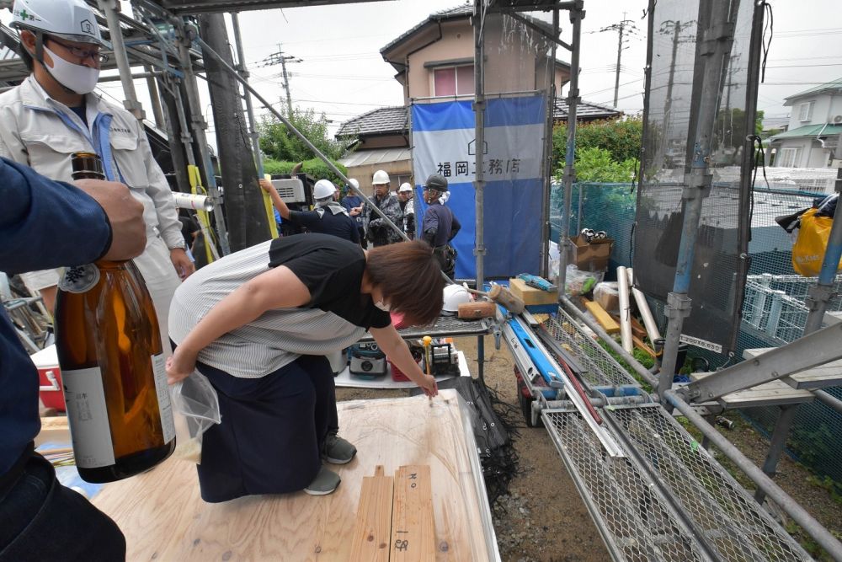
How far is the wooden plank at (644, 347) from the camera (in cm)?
432.8
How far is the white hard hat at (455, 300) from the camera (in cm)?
349.6
